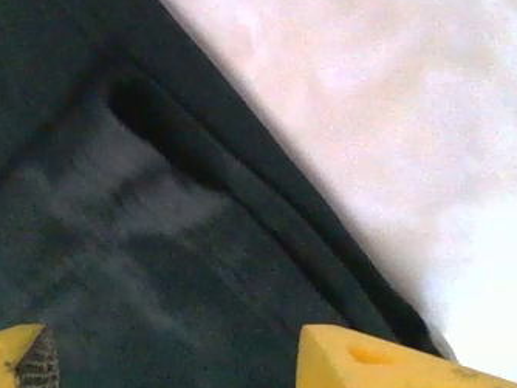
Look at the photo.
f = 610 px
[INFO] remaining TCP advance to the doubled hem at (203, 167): 8 centimetres
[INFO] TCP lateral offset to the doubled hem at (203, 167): Right 1 centimetre
